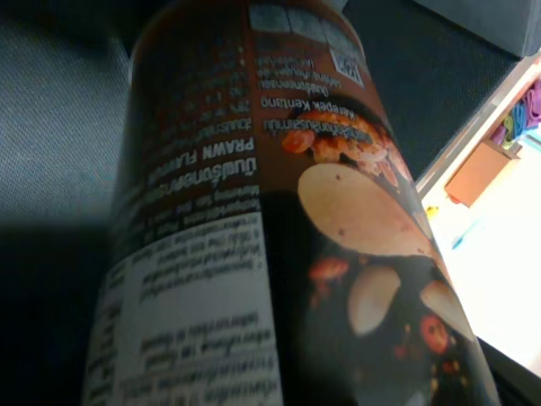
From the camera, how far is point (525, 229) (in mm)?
2935

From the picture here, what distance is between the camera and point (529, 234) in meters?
2.922

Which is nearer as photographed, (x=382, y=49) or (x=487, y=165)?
(x=382, y=49)

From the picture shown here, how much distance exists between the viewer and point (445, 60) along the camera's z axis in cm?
14.6

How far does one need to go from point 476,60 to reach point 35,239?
179mm

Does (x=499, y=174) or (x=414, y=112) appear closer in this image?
(x=414, y=112)

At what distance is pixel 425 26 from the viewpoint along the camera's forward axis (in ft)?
0.490

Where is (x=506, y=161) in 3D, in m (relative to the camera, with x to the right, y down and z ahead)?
(0.753, -0.131, 1.123)

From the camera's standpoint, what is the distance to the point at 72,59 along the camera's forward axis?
0.100 metres

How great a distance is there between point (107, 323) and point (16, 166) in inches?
2.73

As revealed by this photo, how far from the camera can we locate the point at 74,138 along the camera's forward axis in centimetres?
11.7

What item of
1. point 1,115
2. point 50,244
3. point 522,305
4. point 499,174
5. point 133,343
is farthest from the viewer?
point 522,305

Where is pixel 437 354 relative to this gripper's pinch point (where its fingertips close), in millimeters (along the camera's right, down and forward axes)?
(23, -9, -37)

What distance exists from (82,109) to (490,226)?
3.574 m

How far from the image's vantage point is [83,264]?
0.160 metres

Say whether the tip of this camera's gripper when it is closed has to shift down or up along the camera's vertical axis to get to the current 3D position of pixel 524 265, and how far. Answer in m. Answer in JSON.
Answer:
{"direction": "down", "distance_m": 0.491}

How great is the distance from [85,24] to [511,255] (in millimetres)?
3609

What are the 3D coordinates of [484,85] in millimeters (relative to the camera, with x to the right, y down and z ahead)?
(84, -46, 139)

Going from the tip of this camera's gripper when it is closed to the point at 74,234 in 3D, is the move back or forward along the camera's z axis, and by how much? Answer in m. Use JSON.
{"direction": "forward", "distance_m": 0.050}

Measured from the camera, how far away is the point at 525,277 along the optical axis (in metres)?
2.929

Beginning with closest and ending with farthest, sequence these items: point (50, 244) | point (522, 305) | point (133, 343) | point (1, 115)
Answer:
point (133, 343) < point (1, 115) < point (50, 244) < point (522, 305)

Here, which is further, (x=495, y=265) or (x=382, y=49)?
(x=495, y=265)

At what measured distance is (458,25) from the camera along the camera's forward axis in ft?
0.464

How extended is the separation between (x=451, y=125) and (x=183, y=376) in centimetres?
13.9

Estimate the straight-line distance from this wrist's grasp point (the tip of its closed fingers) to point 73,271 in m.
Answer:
0.108

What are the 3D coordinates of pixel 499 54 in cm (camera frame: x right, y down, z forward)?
(8.8, -5.7, 13.5)

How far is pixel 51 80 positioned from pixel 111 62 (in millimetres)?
17
